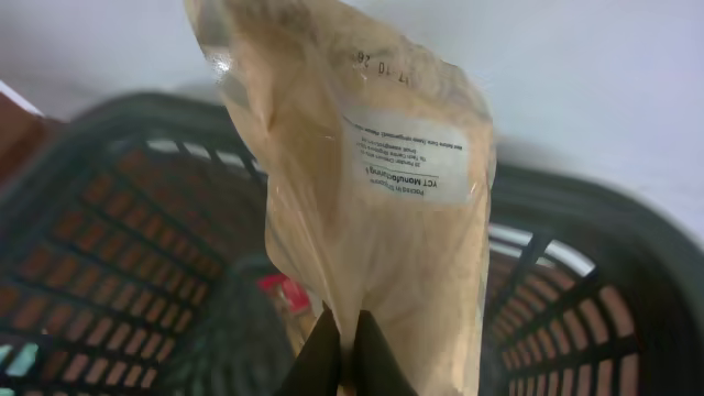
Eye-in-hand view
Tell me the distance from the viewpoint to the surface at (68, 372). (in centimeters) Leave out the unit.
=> 31.7
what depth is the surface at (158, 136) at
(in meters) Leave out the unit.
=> 0.306
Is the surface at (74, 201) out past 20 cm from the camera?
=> yes
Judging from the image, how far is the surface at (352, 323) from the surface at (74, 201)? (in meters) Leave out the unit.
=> 0.308
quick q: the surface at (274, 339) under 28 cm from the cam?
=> no
